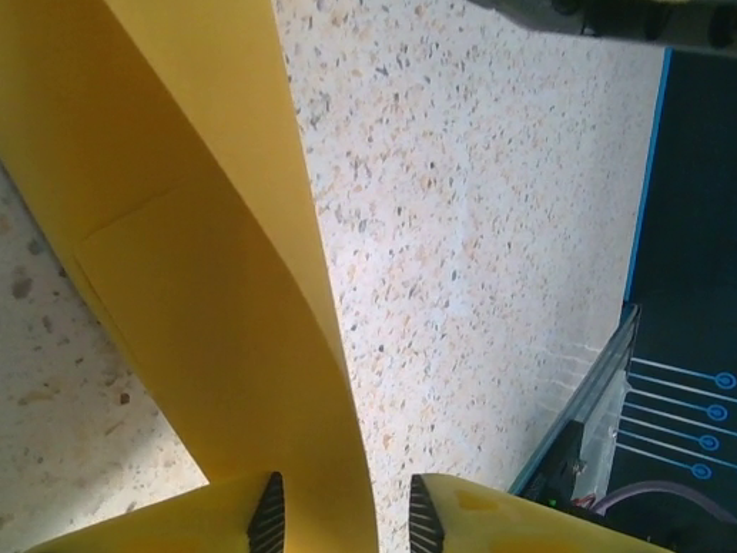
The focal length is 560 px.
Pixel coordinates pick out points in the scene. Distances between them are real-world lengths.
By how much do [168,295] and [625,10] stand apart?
0.284 ft

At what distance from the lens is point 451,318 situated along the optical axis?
0.201 meters

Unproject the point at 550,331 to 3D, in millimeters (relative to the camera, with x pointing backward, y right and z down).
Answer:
(-318, 103, 31)

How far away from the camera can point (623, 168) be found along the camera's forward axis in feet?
1.302

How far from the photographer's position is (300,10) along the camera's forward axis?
0.112 m

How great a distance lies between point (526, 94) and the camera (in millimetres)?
220

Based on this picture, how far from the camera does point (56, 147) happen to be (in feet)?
0.222

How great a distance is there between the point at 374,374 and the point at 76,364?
0.093 metres

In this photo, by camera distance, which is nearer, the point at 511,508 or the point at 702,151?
the point at 511,508

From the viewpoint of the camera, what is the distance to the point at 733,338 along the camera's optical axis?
545 mm

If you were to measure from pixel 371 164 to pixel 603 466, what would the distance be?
53.7cm

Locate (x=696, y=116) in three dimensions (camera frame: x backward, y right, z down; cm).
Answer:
(-51.5, 29.4, -14.4)

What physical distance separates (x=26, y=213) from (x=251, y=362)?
38 mm

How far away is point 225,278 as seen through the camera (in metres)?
0.076

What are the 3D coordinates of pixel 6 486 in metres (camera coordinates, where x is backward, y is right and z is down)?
(-0.079, -0.055, 0.032)

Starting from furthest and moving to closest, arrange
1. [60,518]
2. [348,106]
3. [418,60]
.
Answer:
1. [418,60]
2. [348,106]
3. [60,518]

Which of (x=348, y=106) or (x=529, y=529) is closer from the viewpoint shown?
(x=529, y=529)

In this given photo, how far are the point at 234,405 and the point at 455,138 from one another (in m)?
0.121

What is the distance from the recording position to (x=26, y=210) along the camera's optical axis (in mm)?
75

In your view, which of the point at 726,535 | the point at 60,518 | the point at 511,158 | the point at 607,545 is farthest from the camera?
the point at 726,535

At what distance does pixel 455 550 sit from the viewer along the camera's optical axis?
0.210ft

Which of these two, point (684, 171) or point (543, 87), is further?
point (684, 171)

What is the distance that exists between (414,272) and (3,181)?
119 millimetres
